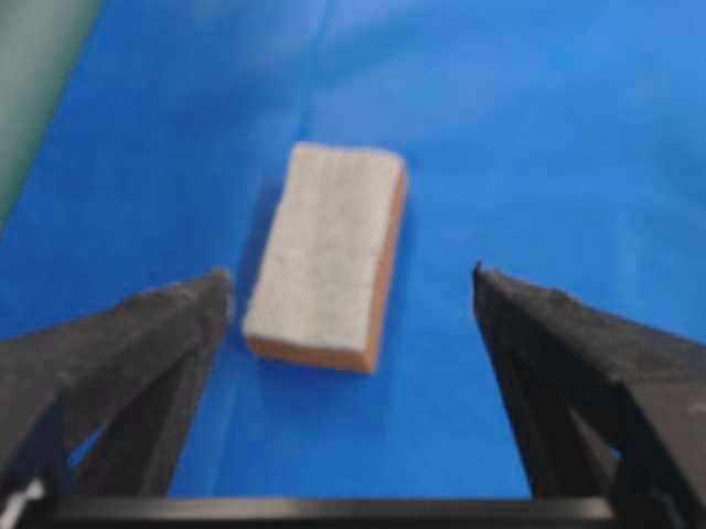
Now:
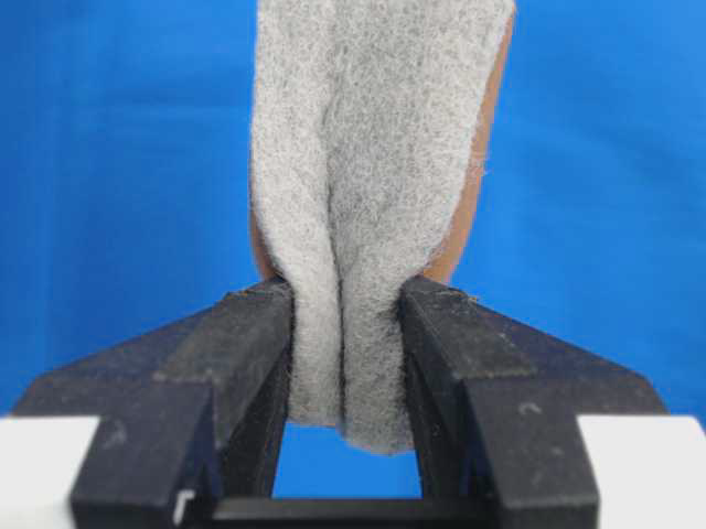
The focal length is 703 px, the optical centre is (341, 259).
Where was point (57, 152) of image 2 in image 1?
[252, 193]
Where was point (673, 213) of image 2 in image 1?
out of view
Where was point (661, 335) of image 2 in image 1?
out of view
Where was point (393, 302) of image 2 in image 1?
moved
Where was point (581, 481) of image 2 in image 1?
on the gripper
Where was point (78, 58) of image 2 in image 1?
[277, 130]
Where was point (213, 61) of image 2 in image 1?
[381, 134]
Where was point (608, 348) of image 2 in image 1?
out of view
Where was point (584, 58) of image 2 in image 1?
[684, 137]
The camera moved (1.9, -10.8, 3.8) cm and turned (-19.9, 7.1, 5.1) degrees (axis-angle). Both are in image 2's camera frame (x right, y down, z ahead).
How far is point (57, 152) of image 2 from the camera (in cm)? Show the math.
Match in image 1: (252, 193)
Lens distortion: small
Corrected for the turn = (252, 193) rotated by (19.9, -7.1, -5.1) degrees = (129, -64)
Shift in y = -64 - 152 = -216 px
Pixels from centre = -64 - 259 = -323 px
Depth = (focal length * move down - pixels from centre * move ahead) / shift = (703 * (-10.8) - (-323) * 3.8) / (-216) = (-7592.4 - (-1227.4)) / (-216) = -6365 / (-216) = 29.5 cm
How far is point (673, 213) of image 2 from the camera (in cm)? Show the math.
Match in image 1: out of view, so can't triangulate
Depth: about 26.8 cm
